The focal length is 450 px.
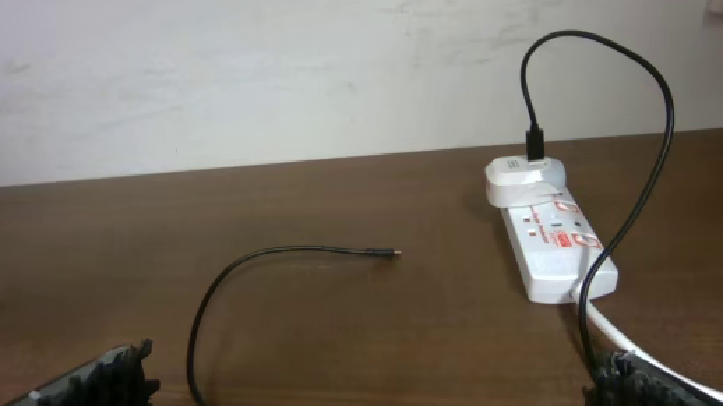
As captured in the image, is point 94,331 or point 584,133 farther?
point 584,133

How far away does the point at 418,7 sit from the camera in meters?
0.53

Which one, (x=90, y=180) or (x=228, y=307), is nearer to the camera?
(x=228, y=307)

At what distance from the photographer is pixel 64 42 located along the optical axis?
593 mm

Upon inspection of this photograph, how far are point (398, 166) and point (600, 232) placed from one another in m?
0.26

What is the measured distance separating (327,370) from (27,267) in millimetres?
388

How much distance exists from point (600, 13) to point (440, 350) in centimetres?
44.0

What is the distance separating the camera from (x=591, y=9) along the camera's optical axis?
51.8cm

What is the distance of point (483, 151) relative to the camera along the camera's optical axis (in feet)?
1.96

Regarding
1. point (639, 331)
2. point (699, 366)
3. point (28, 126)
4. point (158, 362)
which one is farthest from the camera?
point (28, 126)

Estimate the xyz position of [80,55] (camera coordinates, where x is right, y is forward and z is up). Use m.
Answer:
(-0.372, 0.599, 0.196)

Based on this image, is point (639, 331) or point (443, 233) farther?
point (443, 233)

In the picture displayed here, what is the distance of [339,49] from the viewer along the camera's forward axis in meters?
0.57

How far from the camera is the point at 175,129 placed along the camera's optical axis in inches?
25.16

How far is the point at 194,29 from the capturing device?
1.872 feet

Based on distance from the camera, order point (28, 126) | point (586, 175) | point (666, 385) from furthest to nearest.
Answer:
point (28, 126) → point (586, 175) → point (666, 385)

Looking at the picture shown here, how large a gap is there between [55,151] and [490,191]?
0.63m

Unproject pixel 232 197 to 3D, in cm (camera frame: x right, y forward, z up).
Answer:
(-16.3, 57.5, 0.7)

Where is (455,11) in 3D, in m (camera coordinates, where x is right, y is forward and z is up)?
(0.111, 0.533, 0.225)

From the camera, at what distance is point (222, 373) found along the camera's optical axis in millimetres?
323

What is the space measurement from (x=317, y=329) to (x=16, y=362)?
9.65 inches

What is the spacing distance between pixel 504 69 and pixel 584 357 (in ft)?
1.24

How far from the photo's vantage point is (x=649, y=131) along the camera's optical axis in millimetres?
582
